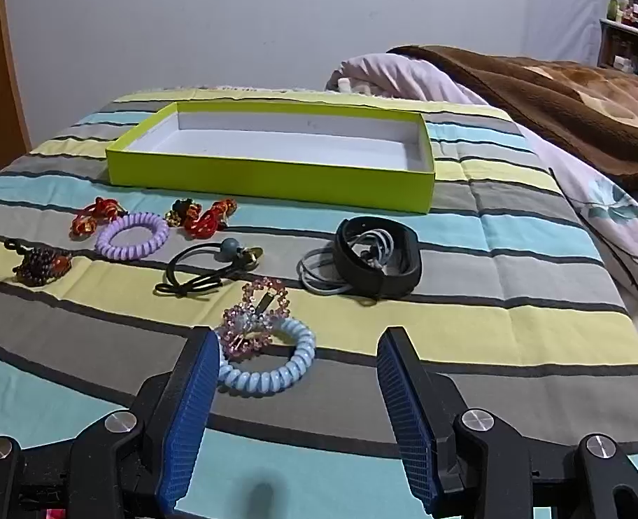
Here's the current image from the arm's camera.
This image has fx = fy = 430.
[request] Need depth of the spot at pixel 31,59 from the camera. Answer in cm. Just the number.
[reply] 109.5
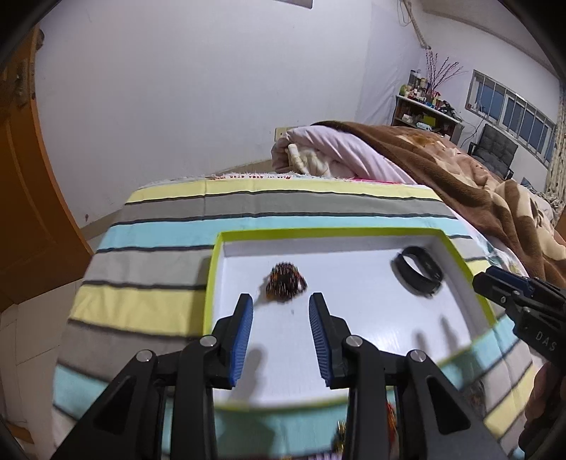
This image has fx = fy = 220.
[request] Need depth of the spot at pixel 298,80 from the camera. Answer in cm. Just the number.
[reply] 107.4
